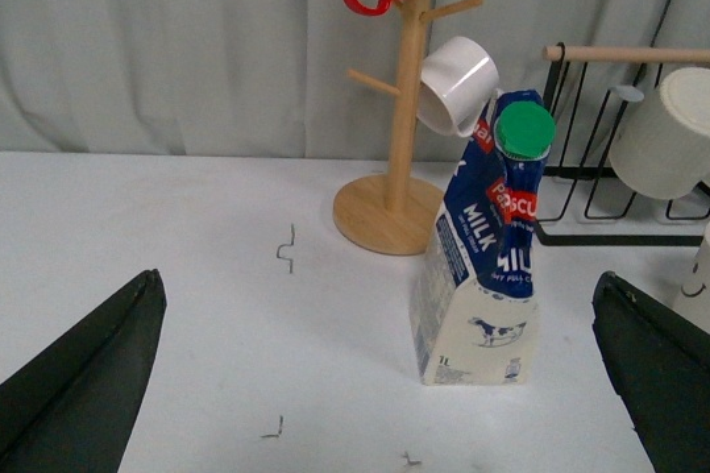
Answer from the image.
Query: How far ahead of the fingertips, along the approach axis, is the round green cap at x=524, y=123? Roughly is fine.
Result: 7 inches forward.
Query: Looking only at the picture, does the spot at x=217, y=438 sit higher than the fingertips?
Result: No.
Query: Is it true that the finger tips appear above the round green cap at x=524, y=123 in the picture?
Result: No.
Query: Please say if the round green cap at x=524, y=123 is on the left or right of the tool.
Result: The round green cap at x=524, y=123? right.
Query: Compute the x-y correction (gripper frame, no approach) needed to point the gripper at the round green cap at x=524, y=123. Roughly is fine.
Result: Shift 4 inches right and 2 inches down.
